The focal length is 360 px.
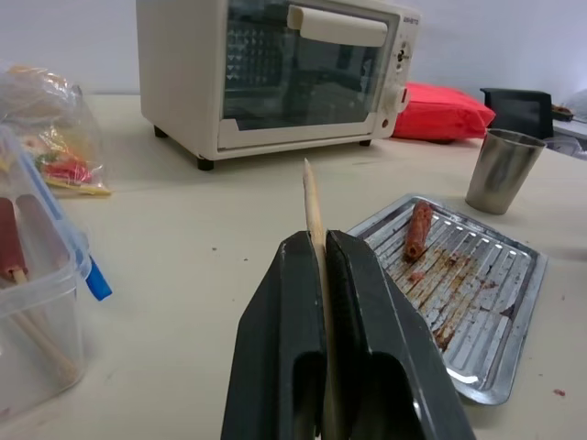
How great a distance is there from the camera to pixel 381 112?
0.52 metres

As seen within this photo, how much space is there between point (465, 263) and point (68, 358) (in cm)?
28.1

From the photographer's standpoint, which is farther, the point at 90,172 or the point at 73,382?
the point at 90,172

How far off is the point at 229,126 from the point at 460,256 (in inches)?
10.11

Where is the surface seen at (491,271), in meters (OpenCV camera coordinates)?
(0.161, 0.043, 0.293)

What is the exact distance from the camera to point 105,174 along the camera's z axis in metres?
0.35

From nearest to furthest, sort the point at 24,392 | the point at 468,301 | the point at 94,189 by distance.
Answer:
the point at 24,392 → the point at 468,301 → the point at 94,189

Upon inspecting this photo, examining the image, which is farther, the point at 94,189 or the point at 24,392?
the point at 94,189

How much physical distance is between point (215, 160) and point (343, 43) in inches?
7.58

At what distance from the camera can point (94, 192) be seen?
323 millimetres

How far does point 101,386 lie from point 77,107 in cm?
31.1

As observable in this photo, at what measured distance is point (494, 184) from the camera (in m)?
0.41

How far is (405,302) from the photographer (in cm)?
7.0

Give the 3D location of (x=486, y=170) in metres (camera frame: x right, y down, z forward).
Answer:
(0.219, -0.055, 0.409)

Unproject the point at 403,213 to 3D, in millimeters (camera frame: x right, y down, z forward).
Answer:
(109, -6, 361)

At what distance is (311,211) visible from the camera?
121 millimetres

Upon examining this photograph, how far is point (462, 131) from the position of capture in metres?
0.67

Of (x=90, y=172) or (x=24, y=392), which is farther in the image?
(x=90, y=172)

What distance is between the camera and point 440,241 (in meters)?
0.32

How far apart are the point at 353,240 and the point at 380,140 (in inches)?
22.56

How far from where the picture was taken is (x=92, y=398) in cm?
16.5

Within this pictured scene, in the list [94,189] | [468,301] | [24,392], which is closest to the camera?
[24,392]

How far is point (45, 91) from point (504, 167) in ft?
1.57
